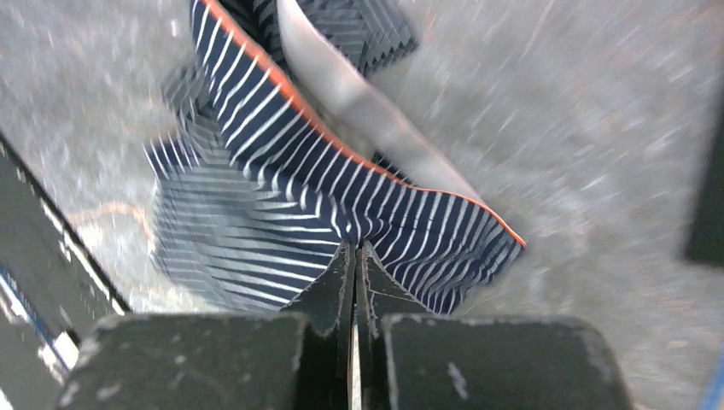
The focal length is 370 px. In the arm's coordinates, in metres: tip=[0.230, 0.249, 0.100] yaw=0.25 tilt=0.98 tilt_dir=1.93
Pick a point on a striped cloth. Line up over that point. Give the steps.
Striped cloth: pixel (267, 166)
Spot straight below the gripper: (379, 243)
Offset right in the picture ≈ -0.044 m
Offset up in the picture ≈ 0.037 m
Picture right, in the arm's axes = (cos(yaw), sin(yaw)) = (cos(0.25), sin(0.25)) = (0.969, 0.247)
Picture up, in the arm's axes = (-sin(yaw), cos(yaw)) = (-0.247, 0.969)
Move = offset right × picture right + offset up × picture up = -0.044 × (0.969, 0.247) + 0.037 × (-0.247, 0.969) = (-0.052, 0.025) m
Goal = tip + move = (0.230, 0.249) + (-0.052, 0.025) = (0.178, 0.274) m
Length of the move = √((-0.052)² + 0.025²) = 0.058 m
Lined up to begin with (within 0.02 m)? 0.058 ≥ 0.02, so no
